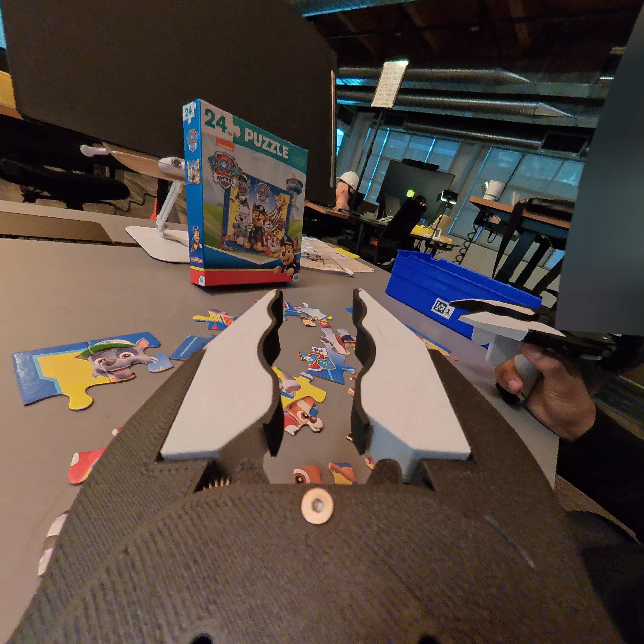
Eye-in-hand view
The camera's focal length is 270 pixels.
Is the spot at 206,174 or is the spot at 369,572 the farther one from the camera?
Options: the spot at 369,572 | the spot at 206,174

the spot at 206,174

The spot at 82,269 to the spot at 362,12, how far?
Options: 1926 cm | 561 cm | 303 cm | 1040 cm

561 cm

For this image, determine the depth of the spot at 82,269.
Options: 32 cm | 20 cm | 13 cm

32 cm

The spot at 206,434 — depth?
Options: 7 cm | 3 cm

7 cm

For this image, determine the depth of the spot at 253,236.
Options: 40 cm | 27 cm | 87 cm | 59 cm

40 cm

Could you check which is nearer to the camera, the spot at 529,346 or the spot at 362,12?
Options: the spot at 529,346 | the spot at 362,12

the spot at 529,346

